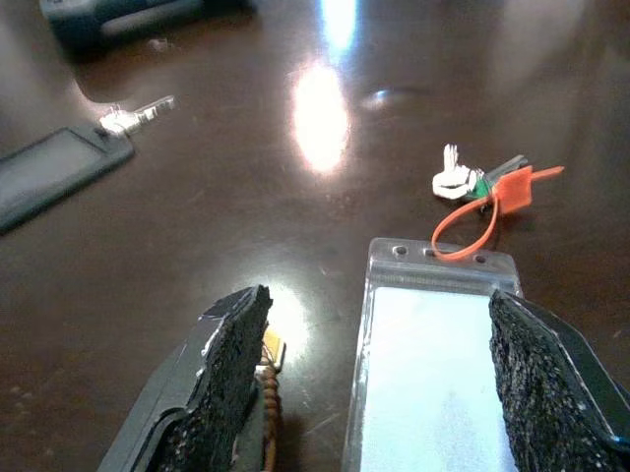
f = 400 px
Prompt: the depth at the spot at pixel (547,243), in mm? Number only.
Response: 149

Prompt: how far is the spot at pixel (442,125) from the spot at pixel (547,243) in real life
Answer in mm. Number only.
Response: 82

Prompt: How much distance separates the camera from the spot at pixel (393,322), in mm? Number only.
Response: 137

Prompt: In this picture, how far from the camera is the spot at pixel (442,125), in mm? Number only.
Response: 202

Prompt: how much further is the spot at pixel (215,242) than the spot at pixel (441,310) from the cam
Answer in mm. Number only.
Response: 27

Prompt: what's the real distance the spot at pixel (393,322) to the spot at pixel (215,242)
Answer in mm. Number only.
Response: 79

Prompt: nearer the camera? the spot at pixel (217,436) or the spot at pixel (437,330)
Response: spot at pixel (217,436)

